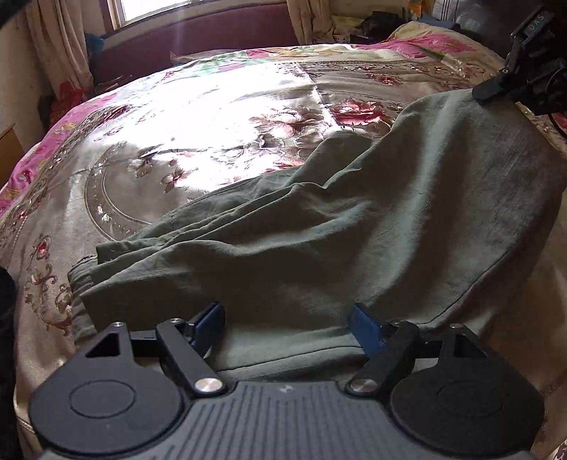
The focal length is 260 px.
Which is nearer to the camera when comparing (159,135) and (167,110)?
(159,135)

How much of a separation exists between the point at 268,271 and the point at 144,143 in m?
0.319

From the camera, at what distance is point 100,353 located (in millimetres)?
69

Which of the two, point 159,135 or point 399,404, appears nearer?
point 399,404

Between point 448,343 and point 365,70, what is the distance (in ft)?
2.374

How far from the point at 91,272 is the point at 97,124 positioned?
0.573 meters

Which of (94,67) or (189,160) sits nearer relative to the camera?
(189,160)

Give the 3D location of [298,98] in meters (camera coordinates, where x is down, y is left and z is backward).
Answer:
(-0.260, -0.024, -0.416)

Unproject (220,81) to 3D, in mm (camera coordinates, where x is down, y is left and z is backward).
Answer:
(-415, 164, -560)

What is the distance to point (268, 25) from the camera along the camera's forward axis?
4.788 ft

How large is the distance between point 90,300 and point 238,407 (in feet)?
0.455

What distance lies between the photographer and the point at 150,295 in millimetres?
142

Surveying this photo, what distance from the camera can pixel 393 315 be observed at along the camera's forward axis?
144 mm

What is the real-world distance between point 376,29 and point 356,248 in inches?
62.89

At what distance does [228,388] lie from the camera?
0.062 m

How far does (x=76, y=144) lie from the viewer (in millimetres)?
433

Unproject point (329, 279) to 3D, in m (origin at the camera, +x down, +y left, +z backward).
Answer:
(0.020, -0.026, -0.156)

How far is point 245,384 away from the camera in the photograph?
2.39 inches

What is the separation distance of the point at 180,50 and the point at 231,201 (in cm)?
198.4

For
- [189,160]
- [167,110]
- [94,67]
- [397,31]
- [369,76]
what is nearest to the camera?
[189,160]

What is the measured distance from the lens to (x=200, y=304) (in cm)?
14.7

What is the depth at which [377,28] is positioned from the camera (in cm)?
105.6

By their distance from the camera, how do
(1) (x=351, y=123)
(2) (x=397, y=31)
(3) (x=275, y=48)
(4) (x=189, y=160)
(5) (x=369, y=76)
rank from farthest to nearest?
(2) (x=397, y=31)
(3) (x=275, y=48)
(5) (x=369, y=76)
(1) (x=351, y=123)
(4) (x=189, y=160)
